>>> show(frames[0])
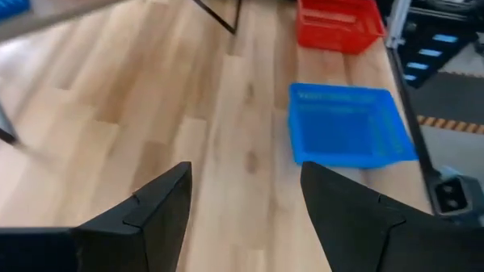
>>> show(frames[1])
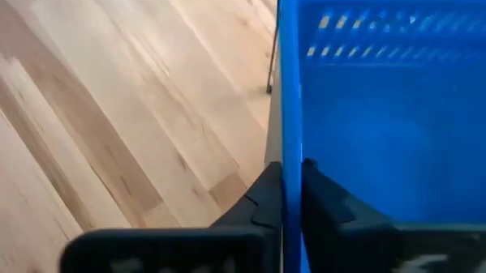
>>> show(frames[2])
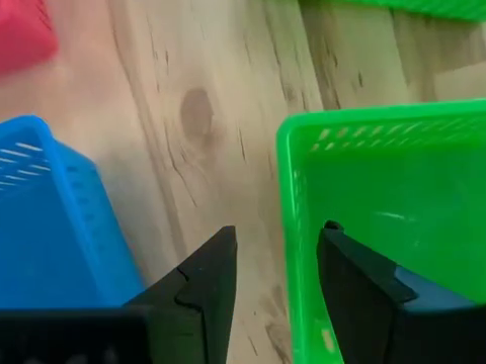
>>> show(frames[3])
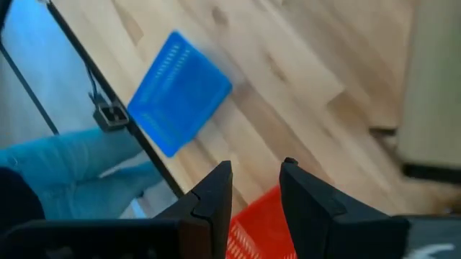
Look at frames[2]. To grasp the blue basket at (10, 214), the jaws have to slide left.
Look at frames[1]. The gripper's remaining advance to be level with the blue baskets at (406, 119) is 2 in.
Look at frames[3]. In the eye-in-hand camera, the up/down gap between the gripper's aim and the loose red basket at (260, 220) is 8 in down.
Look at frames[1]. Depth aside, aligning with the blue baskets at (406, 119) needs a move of 3 in right and 0 in up.
